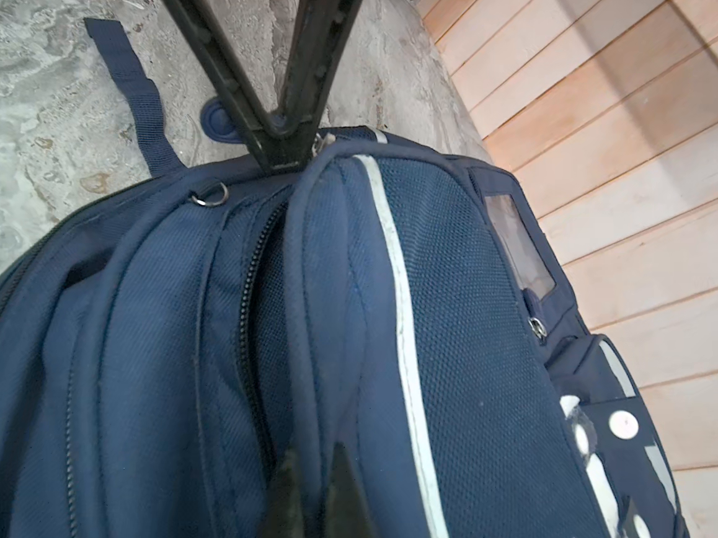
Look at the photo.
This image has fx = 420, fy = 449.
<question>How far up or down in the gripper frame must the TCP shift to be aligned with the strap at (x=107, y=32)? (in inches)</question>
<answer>up by 2.8 inches</answer>
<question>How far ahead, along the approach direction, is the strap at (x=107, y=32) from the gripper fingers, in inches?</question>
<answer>about 10.3 inches</answer>
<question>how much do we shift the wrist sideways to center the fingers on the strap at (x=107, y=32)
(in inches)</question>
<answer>left by 5.4 inches</answer>
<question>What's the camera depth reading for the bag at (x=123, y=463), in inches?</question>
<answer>about 4.0 inches</answer>
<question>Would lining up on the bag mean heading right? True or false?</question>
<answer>false</answer>
